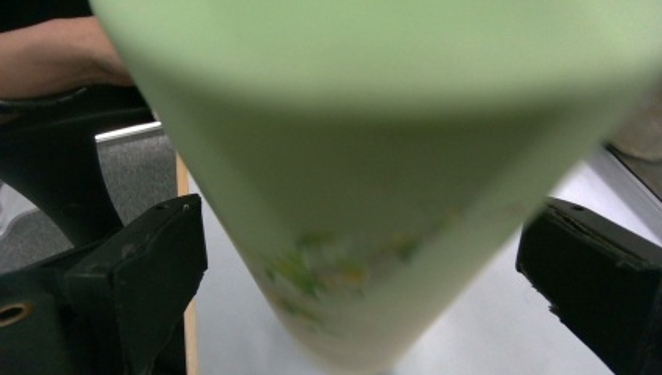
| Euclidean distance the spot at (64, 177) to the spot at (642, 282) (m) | 0.416 |
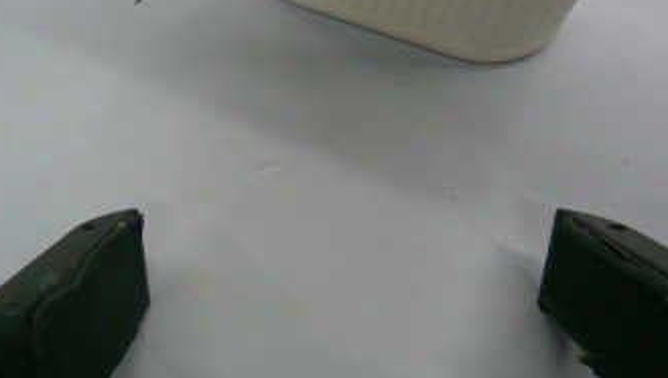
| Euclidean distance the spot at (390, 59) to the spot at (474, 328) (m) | 0.079 |
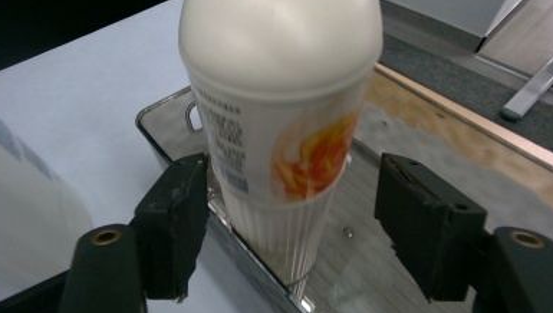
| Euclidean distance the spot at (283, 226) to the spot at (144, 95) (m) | 0.256 |
